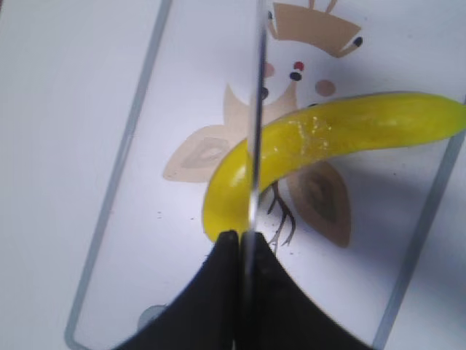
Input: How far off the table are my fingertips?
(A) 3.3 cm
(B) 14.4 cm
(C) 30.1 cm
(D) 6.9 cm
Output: (B) 14.4 cm
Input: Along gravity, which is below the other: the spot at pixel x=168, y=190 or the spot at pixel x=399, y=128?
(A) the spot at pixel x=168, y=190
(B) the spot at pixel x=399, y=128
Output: (A) the spot at pixel x=168, y=190
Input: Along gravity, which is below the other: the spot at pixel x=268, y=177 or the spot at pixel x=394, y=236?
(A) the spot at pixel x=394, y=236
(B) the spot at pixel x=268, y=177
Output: (A) the spot at pixel x=394, y=236
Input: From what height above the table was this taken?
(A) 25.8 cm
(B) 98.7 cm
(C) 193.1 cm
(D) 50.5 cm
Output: (A) 25.8 cm
